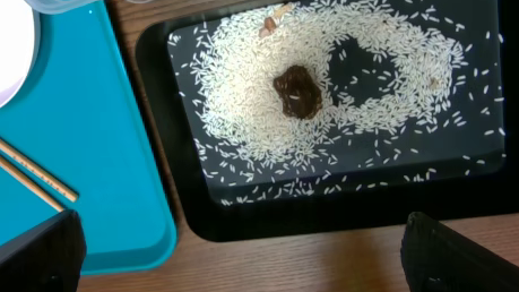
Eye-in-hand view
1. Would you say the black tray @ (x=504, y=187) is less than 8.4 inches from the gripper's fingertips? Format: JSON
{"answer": false}
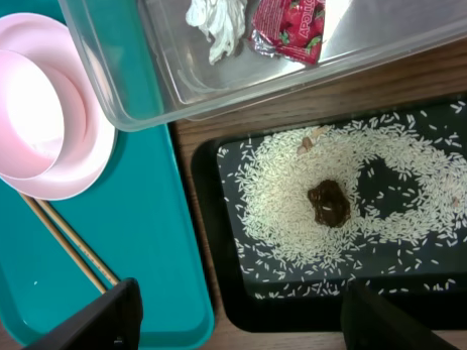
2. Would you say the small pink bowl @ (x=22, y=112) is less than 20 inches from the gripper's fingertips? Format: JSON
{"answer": true}
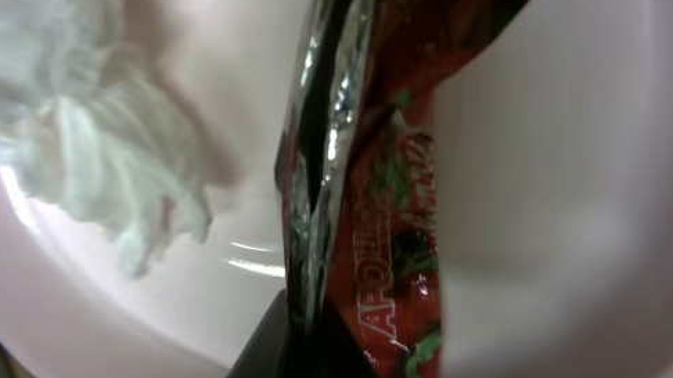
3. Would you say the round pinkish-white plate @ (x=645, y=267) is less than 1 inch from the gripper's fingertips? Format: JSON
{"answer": false}
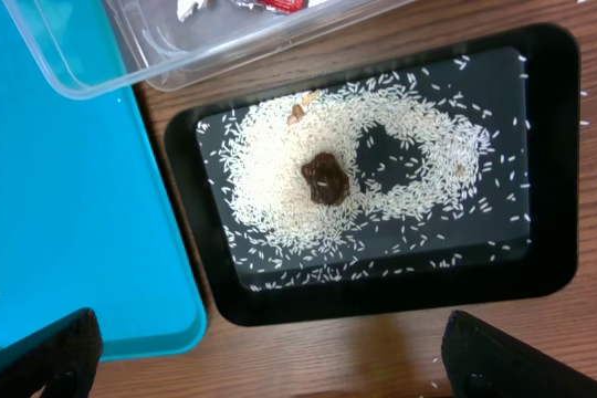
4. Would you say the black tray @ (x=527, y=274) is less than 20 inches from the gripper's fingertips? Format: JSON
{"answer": true}
